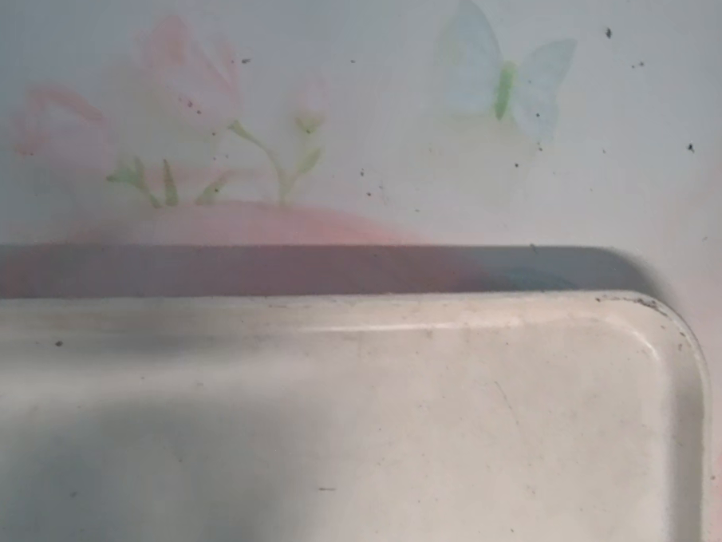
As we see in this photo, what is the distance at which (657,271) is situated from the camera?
18.3 cm

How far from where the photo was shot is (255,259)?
0.162 metres

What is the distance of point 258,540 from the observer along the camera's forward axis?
5.91 inches

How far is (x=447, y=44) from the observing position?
0.178m

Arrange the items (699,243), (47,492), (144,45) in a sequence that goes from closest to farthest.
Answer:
(47,492) → (144,45) → (699,243)

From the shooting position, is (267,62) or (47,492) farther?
(267,62)

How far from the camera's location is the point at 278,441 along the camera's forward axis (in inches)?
6.08

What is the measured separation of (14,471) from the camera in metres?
0.143

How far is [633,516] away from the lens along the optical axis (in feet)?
0.556

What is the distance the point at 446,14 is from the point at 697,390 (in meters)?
0.138

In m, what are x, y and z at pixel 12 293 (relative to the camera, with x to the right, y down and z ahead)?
(-0.093, 0.007, 0.151)

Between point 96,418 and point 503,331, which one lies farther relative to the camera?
point 503,331

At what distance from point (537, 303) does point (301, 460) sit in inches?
3.36

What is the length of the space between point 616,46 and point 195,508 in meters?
0.190

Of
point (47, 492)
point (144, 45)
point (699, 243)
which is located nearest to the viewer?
point (47, 492)

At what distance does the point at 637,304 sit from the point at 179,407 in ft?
0.471

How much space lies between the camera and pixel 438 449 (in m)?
0.162

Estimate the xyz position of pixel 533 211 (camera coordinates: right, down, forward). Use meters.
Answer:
(0.056, -0.016, 0.178)

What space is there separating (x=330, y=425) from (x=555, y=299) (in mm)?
77

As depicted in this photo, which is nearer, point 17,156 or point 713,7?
point 17,156

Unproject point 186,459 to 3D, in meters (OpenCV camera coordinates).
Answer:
(-0.050, 0.051, 0.150)

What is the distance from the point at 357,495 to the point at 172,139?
0.109m

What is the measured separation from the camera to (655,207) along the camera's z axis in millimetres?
185
